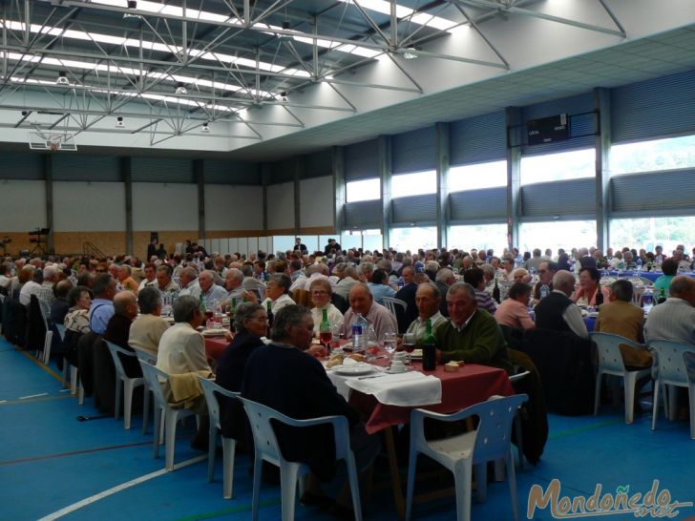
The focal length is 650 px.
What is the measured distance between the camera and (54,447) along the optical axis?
5191 millimetres

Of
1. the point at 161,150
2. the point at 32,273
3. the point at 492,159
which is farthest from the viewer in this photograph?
the point at 161,150

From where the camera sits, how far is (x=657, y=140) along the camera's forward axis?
15.8 m

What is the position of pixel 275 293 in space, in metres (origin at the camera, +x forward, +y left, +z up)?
(6.52, 0.72, -0.33)

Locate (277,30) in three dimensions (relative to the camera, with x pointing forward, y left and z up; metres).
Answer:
(10.95, 1.18, 3.87)

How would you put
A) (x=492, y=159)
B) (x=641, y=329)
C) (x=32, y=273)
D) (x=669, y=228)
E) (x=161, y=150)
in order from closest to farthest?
(x=641, y=329) < (x=32, y=273) < (x=669, y=228) < (x=492, y=159) < (x=161, y=150)

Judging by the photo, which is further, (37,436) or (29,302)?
(29,302)

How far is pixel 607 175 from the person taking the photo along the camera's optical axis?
1673 cm

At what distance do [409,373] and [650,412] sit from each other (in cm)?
304

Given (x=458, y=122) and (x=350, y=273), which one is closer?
(x=350, y=273)

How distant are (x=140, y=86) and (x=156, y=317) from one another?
11.8m

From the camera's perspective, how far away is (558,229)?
1839cm

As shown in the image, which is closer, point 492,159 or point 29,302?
point 29,302

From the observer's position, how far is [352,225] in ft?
83.5

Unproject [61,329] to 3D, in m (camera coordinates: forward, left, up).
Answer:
(6.95, 3.05, -0.74)

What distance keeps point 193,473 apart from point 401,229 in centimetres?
1928

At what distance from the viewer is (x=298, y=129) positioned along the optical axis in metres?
21.5

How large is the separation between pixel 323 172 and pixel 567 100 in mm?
11854

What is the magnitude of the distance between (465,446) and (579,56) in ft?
37.3

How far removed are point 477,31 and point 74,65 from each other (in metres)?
11.7

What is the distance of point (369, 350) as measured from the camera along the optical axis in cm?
445

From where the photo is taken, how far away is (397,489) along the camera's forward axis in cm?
371

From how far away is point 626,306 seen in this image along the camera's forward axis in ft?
18.6
